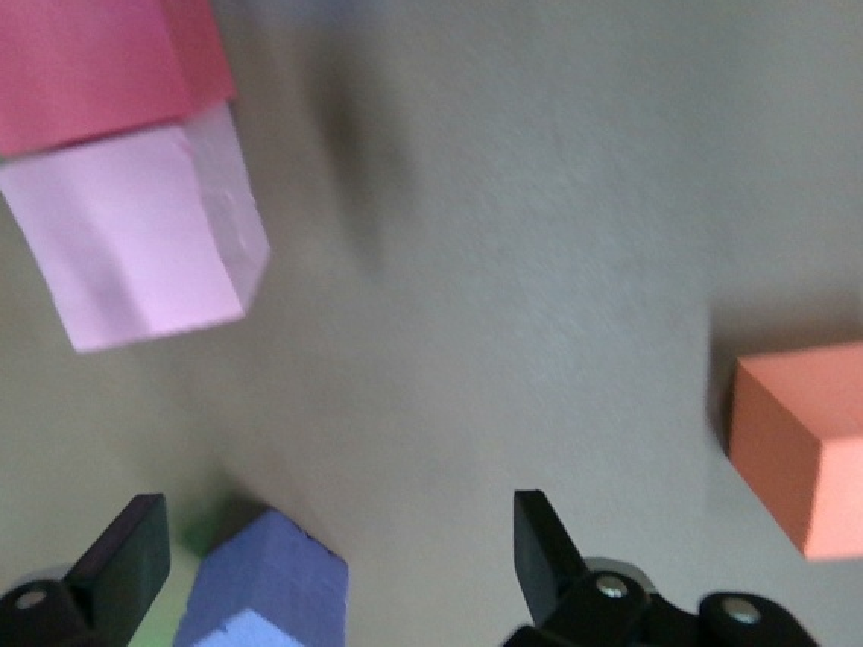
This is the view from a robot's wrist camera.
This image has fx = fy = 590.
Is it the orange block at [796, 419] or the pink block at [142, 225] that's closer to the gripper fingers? the pink block
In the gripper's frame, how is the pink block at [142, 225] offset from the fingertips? 0.056 m left, then 0.076 m up, then 0.010 m forward
